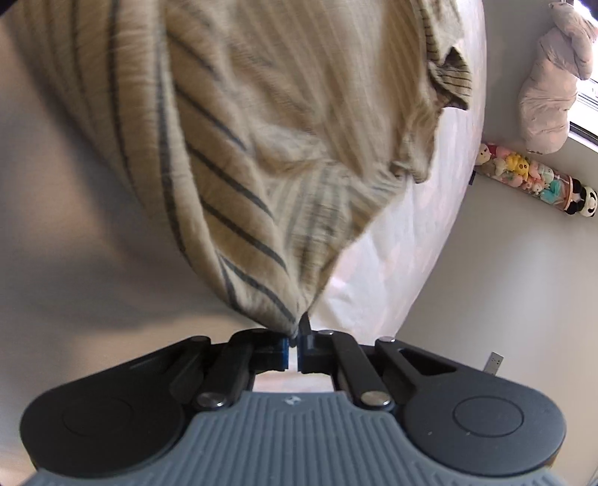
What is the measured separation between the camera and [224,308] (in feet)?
0.616

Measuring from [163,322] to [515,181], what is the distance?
86.11 inches

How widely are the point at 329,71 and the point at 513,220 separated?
1.959m

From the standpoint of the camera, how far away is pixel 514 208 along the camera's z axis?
148.0 cm

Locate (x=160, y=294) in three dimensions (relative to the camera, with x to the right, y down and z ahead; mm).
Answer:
(-74, 24, 143)

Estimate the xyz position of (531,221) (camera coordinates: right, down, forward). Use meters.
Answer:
(1.626, -0.204, 1.390)

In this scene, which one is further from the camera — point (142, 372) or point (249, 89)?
point (249, 89)

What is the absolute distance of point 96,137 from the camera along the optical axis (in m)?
0.068

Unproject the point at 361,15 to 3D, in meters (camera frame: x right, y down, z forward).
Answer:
(0.050, -0.173, 0.146)

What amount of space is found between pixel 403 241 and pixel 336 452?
0.457m

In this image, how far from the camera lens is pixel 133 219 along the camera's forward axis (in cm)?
11.6

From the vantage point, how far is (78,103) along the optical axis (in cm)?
6.2

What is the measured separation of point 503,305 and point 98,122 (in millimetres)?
1850

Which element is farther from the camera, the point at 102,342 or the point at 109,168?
the point at 102,342

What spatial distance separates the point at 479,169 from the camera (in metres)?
1.682

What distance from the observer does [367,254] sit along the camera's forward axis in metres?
0.346

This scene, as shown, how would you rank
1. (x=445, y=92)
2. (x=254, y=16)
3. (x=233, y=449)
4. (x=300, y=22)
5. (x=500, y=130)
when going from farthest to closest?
(x=500, y=130), (x=445, y=92), (x=300, y=22), (x=254, y=16), (x=233, y=449)

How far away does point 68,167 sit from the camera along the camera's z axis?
0.269 ft

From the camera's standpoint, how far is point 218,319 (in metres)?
0.187

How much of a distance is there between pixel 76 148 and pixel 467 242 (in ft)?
6.249

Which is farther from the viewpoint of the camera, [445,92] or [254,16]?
[445,92]

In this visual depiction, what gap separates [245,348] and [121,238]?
3.20 inches

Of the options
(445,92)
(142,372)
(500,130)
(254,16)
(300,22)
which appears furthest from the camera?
(500,130)
